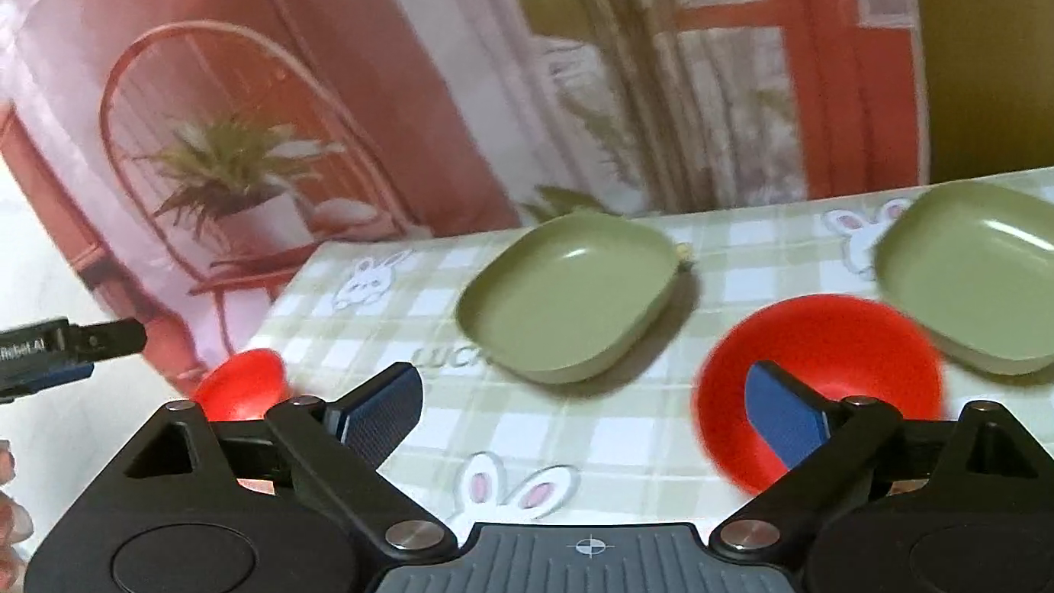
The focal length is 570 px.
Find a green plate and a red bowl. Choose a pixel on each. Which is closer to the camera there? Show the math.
Green plate: pixel (578, 288), depth: about 42.2 cm
Red bowl: pixel (845, 346), depth: about 26.9 cm
Depths: 26.9 < 42.2
Closer to the camera: red bowl
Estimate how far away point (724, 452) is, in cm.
24.0
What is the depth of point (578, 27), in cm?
42.5
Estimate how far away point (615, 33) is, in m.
0.421
